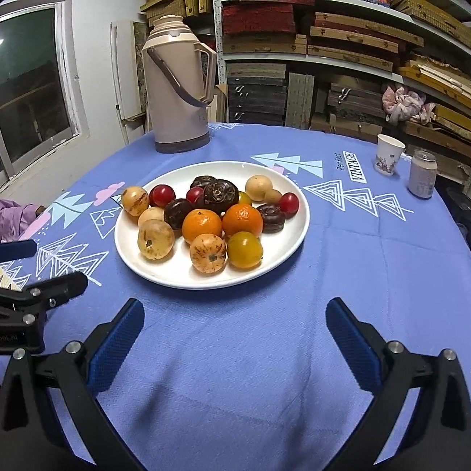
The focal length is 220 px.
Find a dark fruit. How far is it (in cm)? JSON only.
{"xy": [176, 211], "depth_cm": 25.6}
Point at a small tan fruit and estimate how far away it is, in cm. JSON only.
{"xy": [156, 237], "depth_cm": 23.5}
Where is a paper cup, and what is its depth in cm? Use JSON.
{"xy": [389, 149], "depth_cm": 37.6}
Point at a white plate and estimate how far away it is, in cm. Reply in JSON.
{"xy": [176, 272], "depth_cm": 24.2}
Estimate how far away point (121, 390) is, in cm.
14.8
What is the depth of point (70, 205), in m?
0.38
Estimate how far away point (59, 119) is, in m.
0.94
